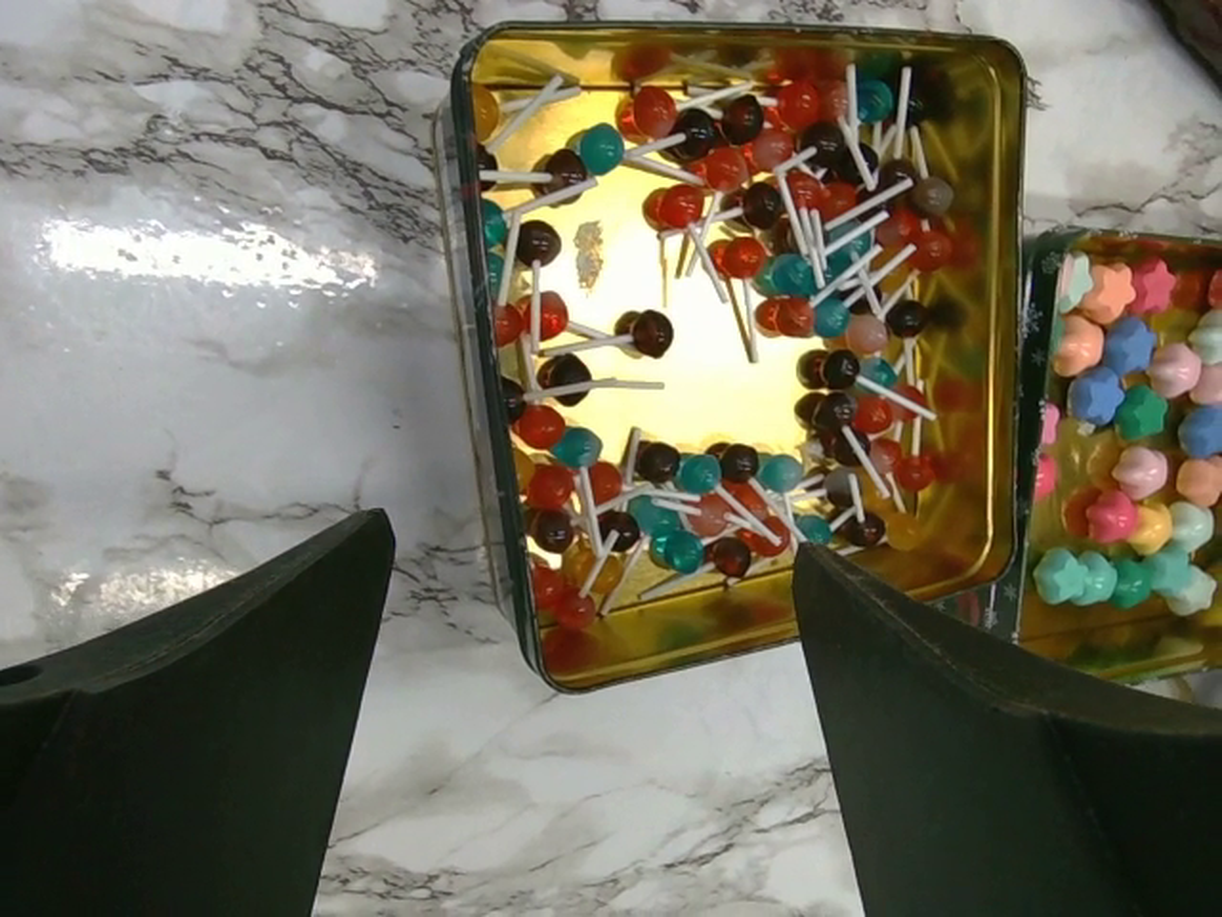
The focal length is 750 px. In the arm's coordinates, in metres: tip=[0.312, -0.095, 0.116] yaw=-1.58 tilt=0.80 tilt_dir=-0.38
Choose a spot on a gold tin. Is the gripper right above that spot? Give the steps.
Gold tin: at (718, 400)
Going straight down, the gripper lands at: (525, 515)
Gap right in the image ≈ 0.081 m
Gap up in the image ≈ 0.027 m
Image right, in the arm's axes = (cos(yaw), sin(yaw)) = (cos(-1.58), sin(-1.58)) = (-0.009, -1.000)
Image up, in the arm's axes = (-sin(yaw), cos(yaw)) = (1.000, -0.009)
Move = gap right · image right + gap up · image up = 0.081 · (-0.009, -1.000) + 0.027 · (1.000, -0.009) = (0.026, -0.081) m
Target = tip + move = (0.312, -0.095) + (0.026, -0.081) = (0.338, -0.176) m
Length of the move = √(0.026² + (-0.081)²) = 0.085 m
Lined up (within 0.02 m)? 0.085 ≥ 0.02, so no
